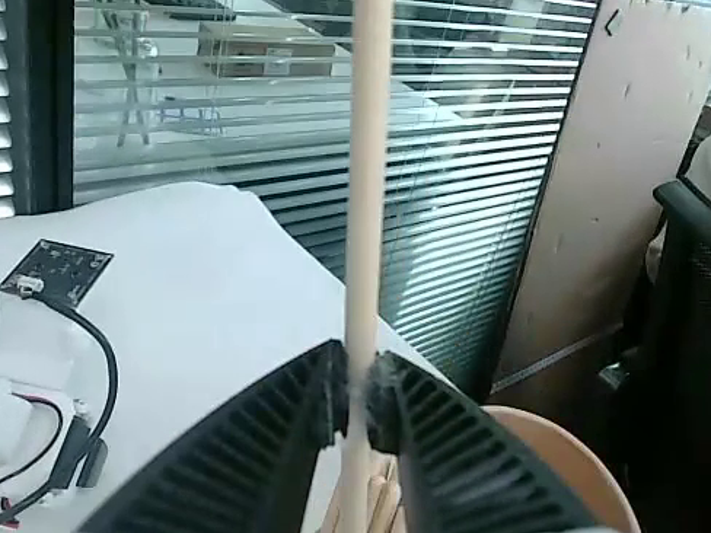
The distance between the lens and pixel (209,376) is nineteen inches.
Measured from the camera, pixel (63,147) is twenty-four inches away.
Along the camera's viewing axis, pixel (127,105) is twenty-seven inches out.
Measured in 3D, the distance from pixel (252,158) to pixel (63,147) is nine inches.
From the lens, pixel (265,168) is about thirty-two inches away.
